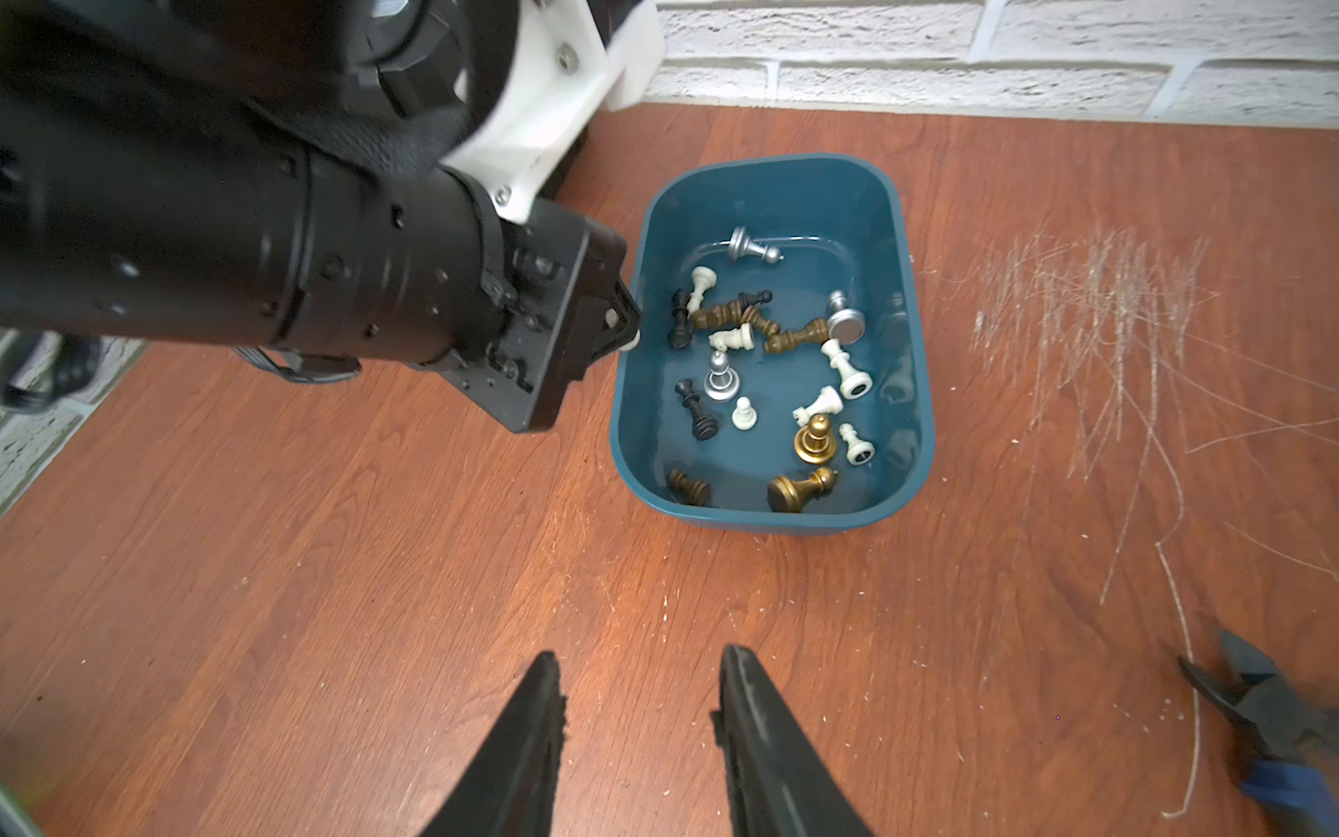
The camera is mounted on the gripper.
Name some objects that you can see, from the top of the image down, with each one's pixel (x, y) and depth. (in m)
- blue plastic bin: [801, 229], 0.361 m
- silver chess piece: [741, 245], 0.371 m
- gold chess piece: [719, 316], 0.345 m
- gold chess piece: [816, 331], 0.322 m
- white chess piece: [741, 338], 0.336 m
- white chess piece: [854, 383], 0.301 m
- white chess piece: [828, 402], 0.300 m
- black chess piece: [706, 426], 0.315 m
- gold chess piece: [815, 443], 0.290 m
- white chess piece: [859, 452], 0.284 m
- gold chess piece: [694, 492], 0.296 m
- gold chess piece: [784, 494], 0.273 m

